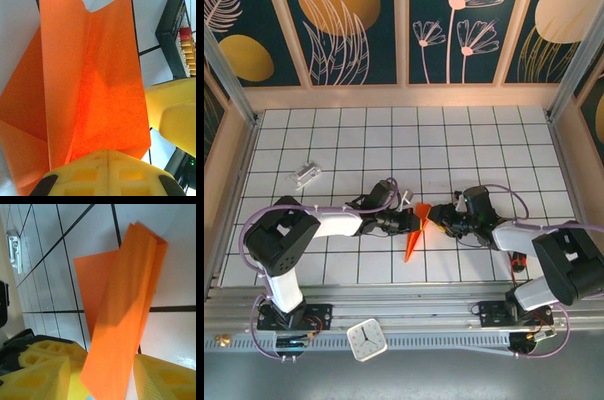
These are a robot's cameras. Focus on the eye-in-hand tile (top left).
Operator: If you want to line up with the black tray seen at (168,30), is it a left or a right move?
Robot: Right, no doubt.
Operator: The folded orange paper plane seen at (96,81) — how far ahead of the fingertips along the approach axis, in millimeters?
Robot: Around 41 mm forward.
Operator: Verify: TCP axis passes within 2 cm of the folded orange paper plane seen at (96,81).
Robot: No
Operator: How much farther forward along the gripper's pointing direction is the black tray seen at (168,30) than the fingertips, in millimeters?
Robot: That'd be 139 mm.
